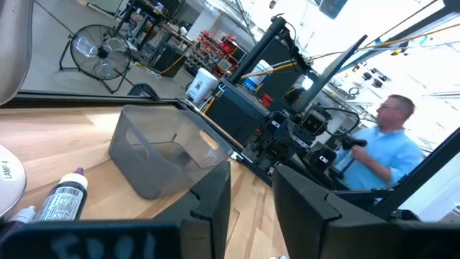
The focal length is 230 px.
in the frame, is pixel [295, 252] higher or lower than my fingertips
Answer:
lower
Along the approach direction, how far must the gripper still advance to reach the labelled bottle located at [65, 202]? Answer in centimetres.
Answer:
approx. 8.2 centimetres
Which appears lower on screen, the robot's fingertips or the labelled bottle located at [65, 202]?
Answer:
the labelled bottle located at [65, 202]
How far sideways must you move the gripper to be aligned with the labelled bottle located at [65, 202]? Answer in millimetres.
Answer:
left 166 millimetres
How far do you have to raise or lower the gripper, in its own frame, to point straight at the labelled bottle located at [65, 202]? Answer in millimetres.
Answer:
down 80 millimetres
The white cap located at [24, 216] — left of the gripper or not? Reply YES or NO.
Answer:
YES
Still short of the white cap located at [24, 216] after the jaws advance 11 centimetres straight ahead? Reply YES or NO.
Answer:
NO
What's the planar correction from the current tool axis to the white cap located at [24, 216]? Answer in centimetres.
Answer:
left 18.9 centimetres / down 8.0 centimetres
